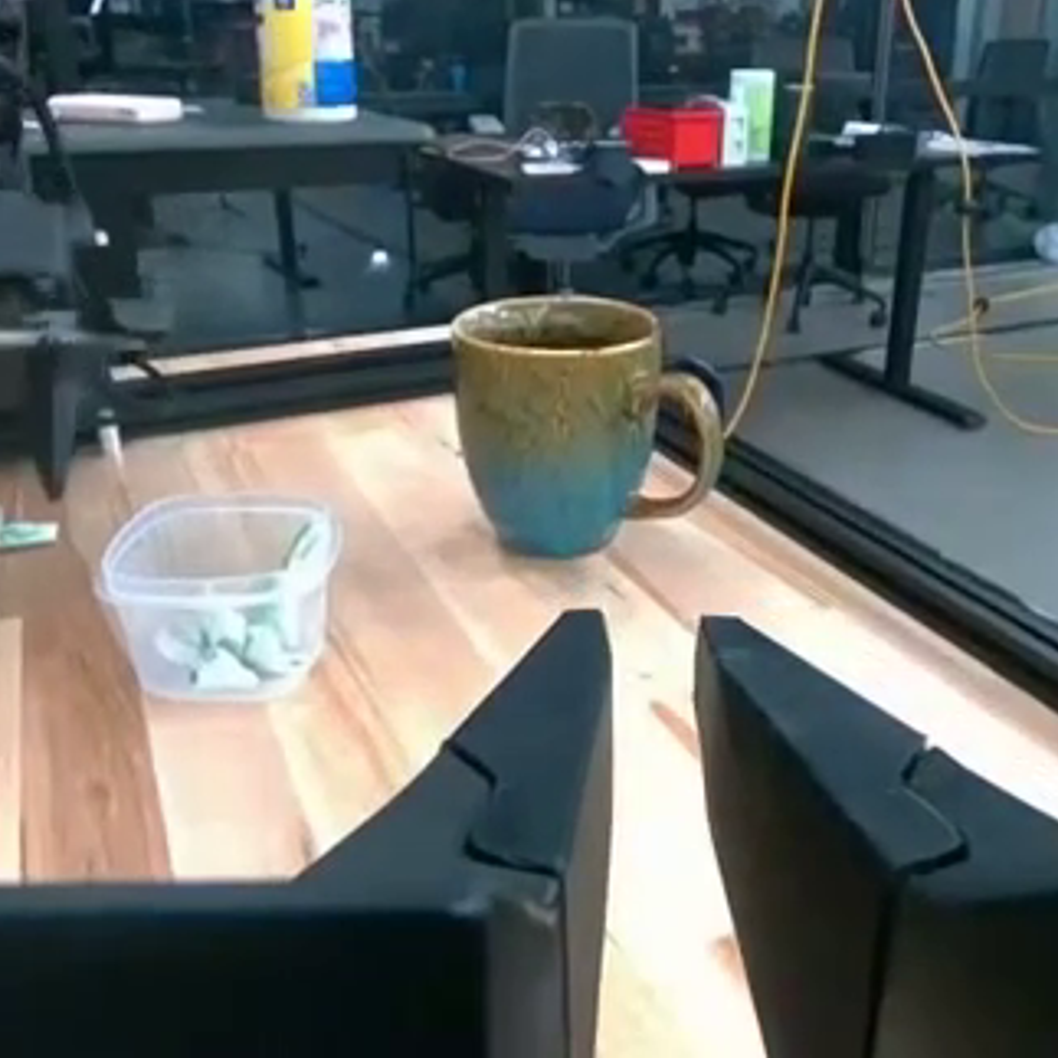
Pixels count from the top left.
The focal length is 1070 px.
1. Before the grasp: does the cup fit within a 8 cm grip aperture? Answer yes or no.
No
